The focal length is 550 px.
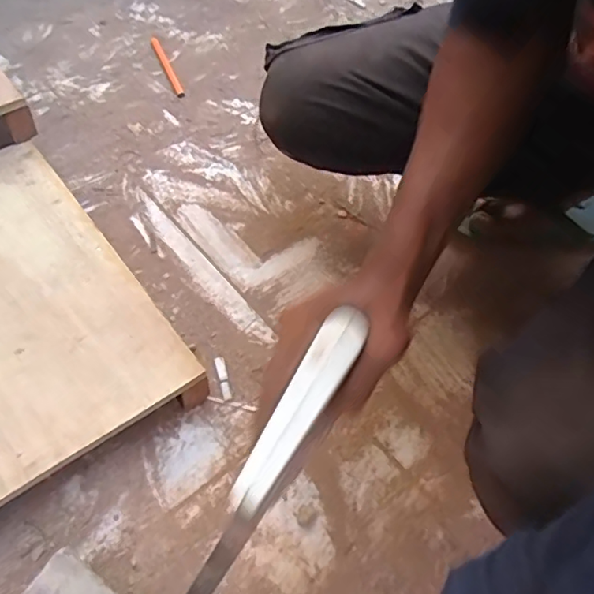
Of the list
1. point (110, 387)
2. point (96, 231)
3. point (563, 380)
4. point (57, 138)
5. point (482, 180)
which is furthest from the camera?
point (57, 138)

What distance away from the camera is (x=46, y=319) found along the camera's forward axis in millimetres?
499

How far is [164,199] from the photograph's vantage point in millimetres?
677

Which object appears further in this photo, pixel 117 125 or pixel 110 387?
pixel 117 125

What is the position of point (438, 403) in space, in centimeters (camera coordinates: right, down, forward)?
(14.2, 10.8, 57.9)

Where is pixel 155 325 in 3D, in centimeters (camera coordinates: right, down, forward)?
(-13.7, 2.7, 51.4)

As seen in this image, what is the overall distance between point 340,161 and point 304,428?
0.321 metres

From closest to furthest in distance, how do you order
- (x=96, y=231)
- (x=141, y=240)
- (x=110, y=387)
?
(x=110, y=387), (x=96, y=231), (x=141, y=240)

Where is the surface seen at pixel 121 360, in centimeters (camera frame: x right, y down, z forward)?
(-16.1, 5.8, 48.6)

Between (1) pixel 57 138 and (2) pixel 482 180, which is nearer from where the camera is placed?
(2) pixel 482 180

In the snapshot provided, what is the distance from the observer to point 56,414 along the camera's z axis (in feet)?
1.470

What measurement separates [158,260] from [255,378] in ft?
0.601

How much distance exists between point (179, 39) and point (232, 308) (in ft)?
1.799

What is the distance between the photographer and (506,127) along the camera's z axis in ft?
1.249

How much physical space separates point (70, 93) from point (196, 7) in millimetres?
327

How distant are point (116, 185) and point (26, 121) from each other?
128mm

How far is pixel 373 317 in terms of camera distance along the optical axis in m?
0.351

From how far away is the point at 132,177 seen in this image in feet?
2.265

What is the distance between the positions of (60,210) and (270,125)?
0.247 meters

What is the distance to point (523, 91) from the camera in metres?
0.371

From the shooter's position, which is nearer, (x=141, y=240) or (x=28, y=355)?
(x=28, y=355)

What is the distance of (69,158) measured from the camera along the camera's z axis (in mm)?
694

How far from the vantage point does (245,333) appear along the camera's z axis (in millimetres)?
586
